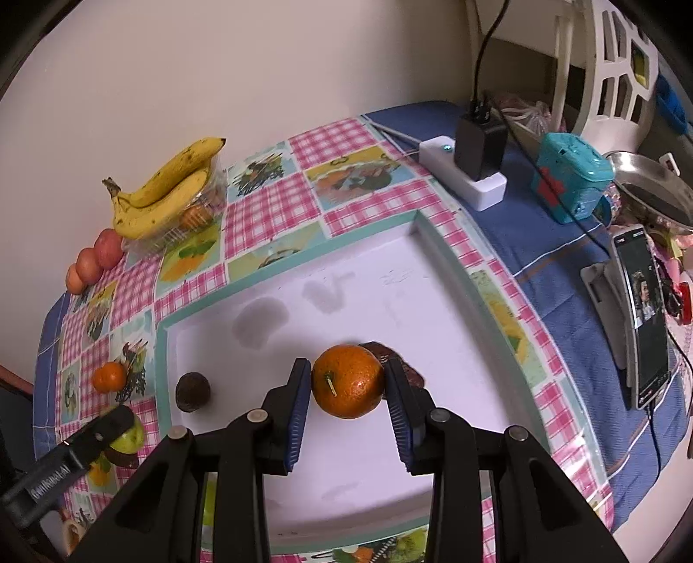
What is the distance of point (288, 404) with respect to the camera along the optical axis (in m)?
0.079

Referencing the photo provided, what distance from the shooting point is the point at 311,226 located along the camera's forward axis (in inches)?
10.93

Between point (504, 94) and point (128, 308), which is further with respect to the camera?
point (504, 94)

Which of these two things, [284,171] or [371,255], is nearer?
[371,255]

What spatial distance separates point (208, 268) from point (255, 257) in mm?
68

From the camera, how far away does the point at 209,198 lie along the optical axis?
1.047ft

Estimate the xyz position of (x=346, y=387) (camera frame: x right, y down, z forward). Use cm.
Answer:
(0.0, 4.3, 10.3)

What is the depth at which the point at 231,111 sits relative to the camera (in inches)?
13.75

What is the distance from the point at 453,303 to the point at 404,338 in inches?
2.00

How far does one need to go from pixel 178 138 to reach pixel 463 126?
43.4cm

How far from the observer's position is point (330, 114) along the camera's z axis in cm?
41.1

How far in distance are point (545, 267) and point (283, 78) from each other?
17.84 inches

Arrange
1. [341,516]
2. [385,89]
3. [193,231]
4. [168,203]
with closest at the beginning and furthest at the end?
[341,516] < [168,203] < [193,231] < [385,89]

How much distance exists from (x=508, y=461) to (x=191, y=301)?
312 mm

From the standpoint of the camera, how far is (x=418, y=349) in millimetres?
194

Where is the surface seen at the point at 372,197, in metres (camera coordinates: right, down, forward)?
(0.029, -0.092, 0.280)

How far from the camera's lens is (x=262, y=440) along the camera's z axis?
6.5cm

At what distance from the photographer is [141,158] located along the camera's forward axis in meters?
0.338

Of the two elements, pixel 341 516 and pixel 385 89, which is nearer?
pixel 341 516

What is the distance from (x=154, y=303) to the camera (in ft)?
0.927

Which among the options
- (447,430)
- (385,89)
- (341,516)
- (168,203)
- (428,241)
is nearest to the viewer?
(447,430)

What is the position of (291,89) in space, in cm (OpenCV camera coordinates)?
(-9.1, -32.4, 35.5)

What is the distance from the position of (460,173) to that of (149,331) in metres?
0.413
